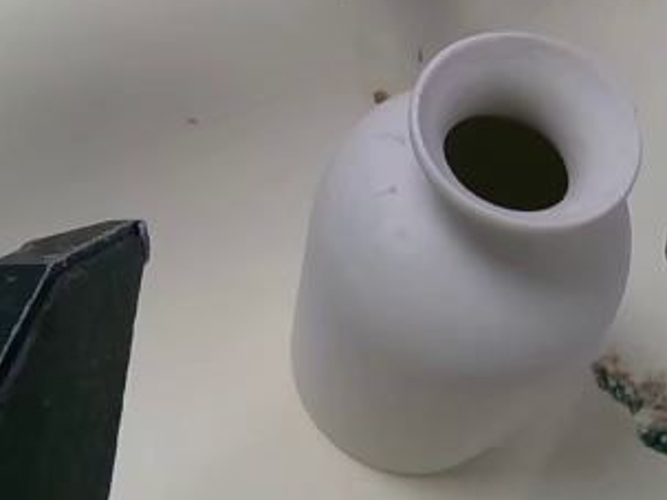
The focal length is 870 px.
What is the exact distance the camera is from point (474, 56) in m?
0.180

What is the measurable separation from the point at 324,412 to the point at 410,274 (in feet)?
0.303

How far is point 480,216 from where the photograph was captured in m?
0.171

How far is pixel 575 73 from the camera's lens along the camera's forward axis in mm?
184

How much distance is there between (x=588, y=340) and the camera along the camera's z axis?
7.95 inches

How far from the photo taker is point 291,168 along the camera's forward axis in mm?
331

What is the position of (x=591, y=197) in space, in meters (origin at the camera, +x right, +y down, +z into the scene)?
(0.053, -0.011, 0.178)

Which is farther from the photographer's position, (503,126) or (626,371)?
(626,371)

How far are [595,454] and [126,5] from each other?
0.816 ft

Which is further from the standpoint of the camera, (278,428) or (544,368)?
(278,428)

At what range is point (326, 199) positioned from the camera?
21.4 centimetres

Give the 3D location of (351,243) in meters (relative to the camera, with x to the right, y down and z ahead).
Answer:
(0.004, -0.002, 0.205)

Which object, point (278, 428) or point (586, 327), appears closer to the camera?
point (586, 327)

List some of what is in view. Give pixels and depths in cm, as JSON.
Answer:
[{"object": "bottle vase", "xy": [461, 300], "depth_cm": 18.9}]

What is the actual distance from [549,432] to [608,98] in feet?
0.496

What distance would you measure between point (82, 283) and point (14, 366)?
0.016 metres

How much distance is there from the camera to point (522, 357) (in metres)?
0.195

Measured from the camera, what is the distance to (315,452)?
0.287m
